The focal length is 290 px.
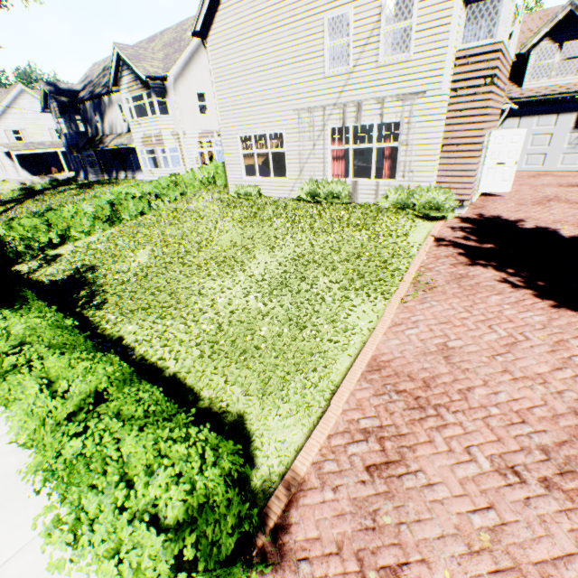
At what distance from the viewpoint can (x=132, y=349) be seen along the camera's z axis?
6.28 m

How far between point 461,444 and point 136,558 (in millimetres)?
3839

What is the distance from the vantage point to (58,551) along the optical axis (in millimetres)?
3309

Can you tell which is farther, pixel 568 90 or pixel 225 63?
pixel 568 90

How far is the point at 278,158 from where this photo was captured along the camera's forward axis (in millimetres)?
14961

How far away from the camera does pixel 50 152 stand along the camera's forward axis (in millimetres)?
42250

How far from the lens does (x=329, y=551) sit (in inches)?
124

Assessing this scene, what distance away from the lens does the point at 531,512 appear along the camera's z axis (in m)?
3.18

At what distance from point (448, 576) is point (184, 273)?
28.1ft

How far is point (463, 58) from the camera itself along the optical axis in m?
8.55

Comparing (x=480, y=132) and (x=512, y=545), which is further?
(x=480, y=132)

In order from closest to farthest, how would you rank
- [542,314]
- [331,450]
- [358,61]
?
[331,450] → [542,314] → [358,61]

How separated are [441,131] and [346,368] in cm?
863

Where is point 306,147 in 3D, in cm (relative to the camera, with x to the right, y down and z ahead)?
(74, -593, 1212)

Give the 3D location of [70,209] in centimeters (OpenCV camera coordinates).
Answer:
(-981, -359, 1299)

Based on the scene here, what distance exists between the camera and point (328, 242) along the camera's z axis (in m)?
9.29

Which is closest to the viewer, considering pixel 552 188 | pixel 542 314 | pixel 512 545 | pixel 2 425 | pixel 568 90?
pixel 512 545

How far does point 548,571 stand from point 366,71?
12.2 metres

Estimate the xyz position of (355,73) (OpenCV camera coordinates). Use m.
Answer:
(2.28, -7.39, 9.91)

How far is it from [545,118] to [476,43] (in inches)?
392

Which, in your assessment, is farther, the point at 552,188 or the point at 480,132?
the point at 552,188

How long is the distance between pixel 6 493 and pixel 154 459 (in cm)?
326

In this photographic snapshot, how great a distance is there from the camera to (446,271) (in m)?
7.23
